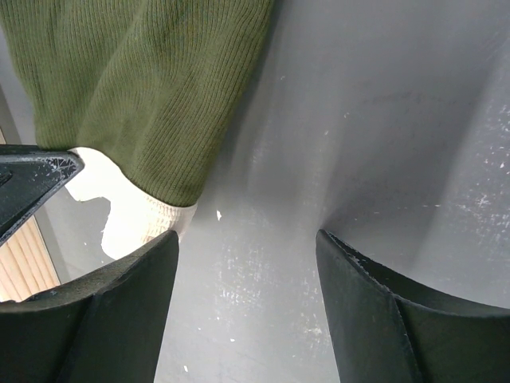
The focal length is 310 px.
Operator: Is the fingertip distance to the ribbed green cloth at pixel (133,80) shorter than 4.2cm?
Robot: no
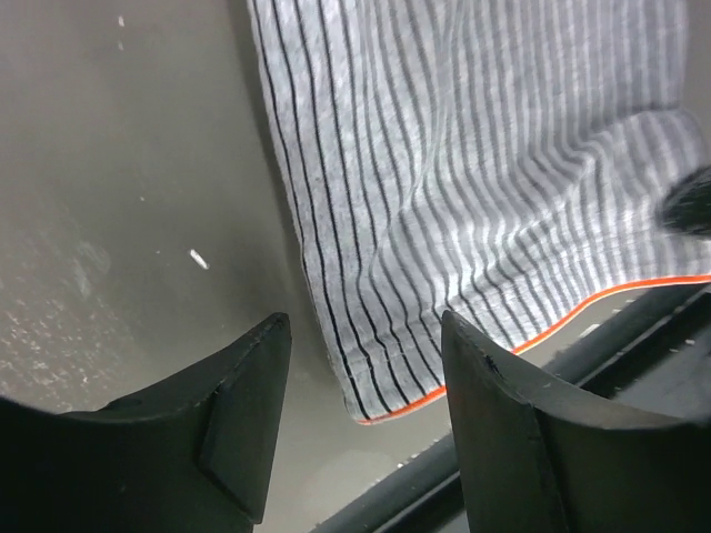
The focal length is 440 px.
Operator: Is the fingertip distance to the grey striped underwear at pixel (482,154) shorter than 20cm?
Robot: yes
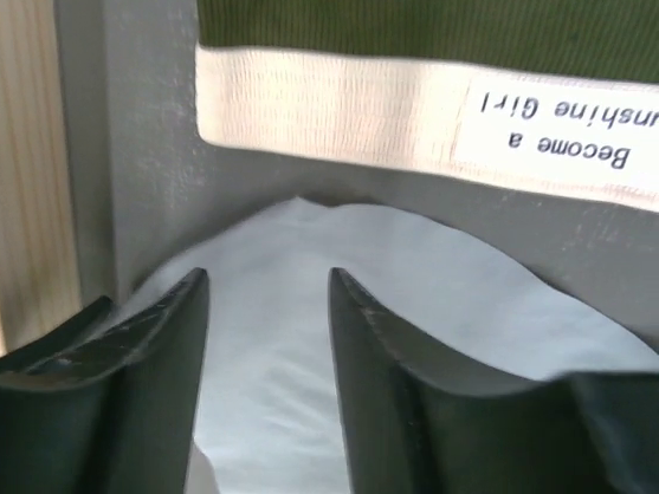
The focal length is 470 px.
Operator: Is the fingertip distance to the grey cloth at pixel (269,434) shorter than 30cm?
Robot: yes
